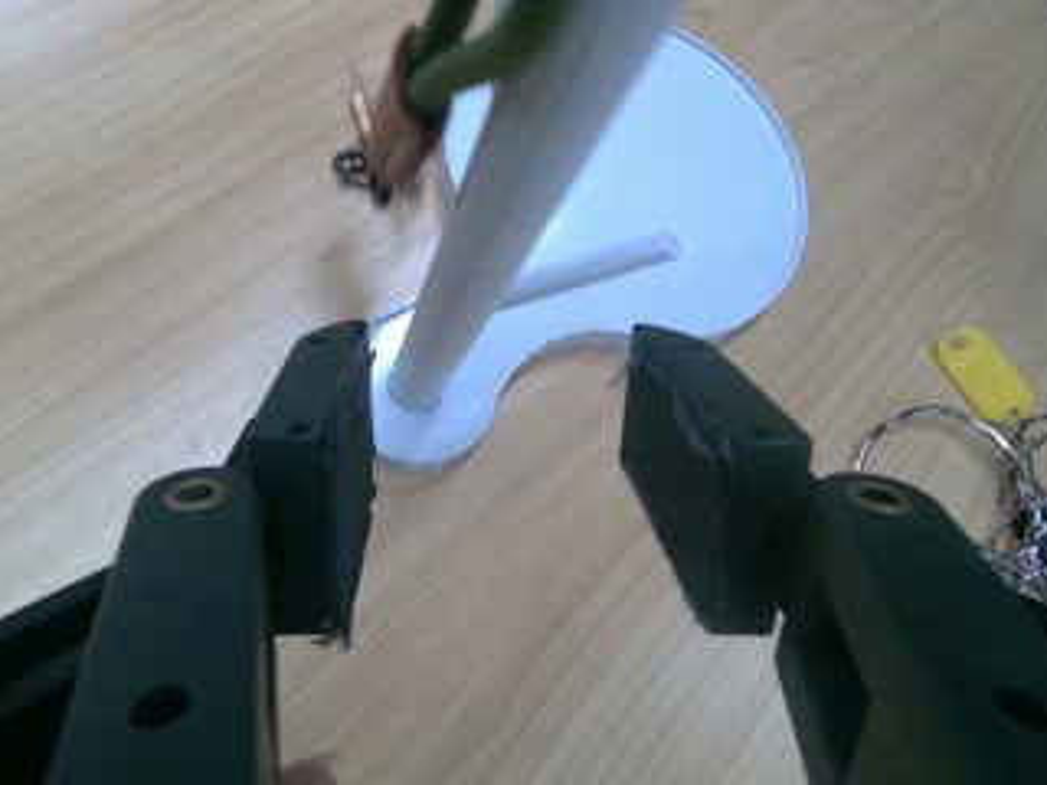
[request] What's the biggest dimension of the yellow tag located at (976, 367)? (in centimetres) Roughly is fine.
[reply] 5 centimetres
